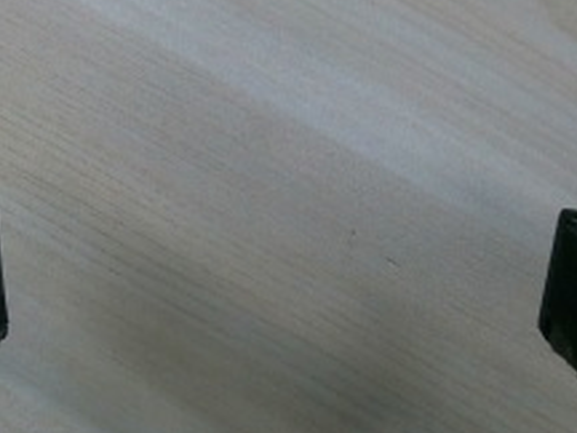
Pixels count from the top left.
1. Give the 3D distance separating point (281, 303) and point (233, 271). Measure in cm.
about 1.3 cm
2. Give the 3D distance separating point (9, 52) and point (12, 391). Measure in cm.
about 7.8 cm
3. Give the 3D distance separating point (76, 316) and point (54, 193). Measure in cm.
about 2.8 cm
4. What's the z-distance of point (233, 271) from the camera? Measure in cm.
about 12.9 cm
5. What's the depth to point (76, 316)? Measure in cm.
about 12.3 cm
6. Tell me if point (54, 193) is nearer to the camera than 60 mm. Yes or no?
no
